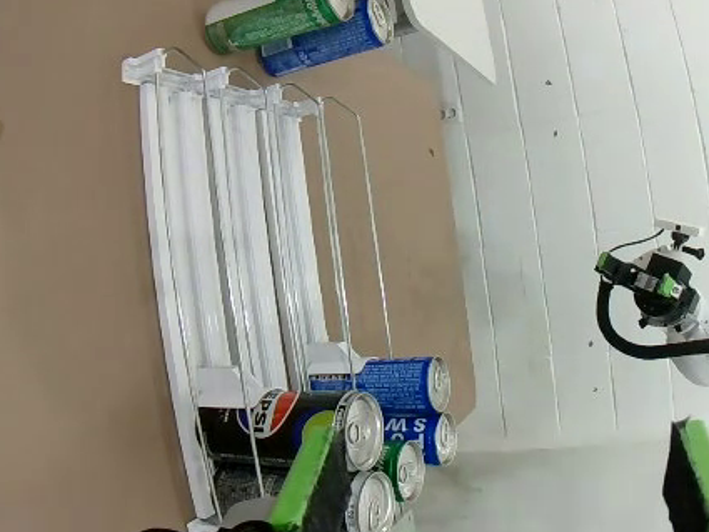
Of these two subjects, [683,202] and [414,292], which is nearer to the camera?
[414,292]

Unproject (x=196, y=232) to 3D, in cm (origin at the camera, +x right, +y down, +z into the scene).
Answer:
(-12.8, -2.6, 47.6)

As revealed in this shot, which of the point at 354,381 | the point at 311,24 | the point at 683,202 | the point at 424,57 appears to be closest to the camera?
the point at 311,24

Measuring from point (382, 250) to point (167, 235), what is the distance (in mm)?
375

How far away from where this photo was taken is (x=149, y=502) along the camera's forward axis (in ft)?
1.335

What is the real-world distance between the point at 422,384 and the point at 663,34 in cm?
169.3

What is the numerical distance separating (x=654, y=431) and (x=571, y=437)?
11.07 inches

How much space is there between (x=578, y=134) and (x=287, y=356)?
1555 millimetres

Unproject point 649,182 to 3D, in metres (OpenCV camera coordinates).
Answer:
(0.916, -0.259, 1.722)

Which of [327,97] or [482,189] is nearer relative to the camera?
[327,97]

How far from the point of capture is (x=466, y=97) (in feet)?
6.530

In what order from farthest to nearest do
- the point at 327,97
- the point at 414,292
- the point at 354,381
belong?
the point at 414,292 > the point at 327,97 > the point at 354,381

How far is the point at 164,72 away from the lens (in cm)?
44.7

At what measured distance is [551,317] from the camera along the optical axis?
1.896 meters

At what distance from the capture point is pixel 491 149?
77.27 inches

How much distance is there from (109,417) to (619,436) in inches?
70.65

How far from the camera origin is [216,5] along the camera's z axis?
1.683 feet

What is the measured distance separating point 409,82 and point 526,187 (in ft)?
3.649

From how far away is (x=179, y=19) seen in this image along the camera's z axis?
483mm

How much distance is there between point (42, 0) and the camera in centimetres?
35.8

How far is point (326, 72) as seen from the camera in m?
0.697

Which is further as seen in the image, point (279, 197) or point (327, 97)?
point (327, 97)

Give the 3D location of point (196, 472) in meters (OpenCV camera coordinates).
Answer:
(-0.126, 0.161, 0.448)
